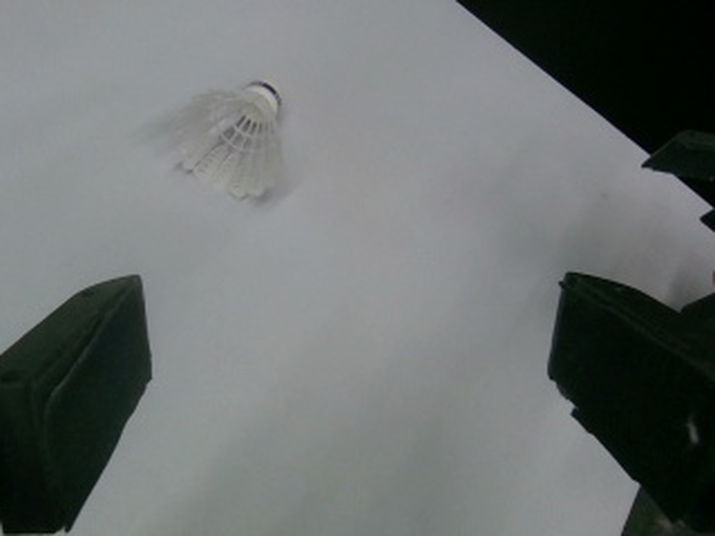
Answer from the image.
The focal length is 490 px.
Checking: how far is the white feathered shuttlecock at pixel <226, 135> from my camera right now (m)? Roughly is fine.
0.31
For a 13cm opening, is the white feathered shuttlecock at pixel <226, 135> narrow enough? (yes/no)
Yes.
